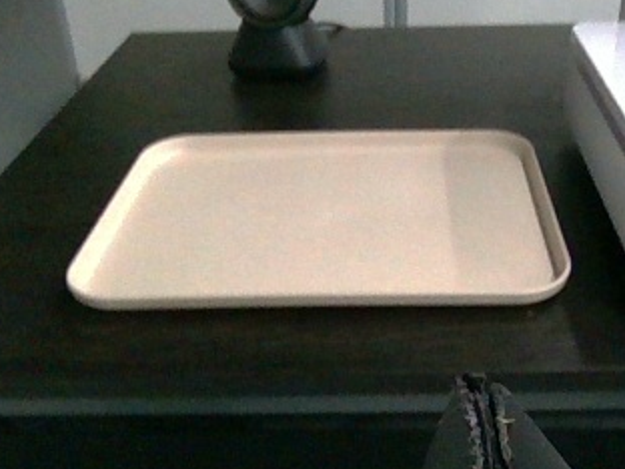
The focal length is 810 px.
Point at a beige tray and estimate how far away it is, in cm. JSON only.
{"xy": [379, 215], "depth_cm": 54.9}
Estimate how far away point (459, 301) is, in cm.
45.7
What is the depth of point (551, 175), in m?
0.596
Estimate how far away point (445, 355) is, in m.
0.428
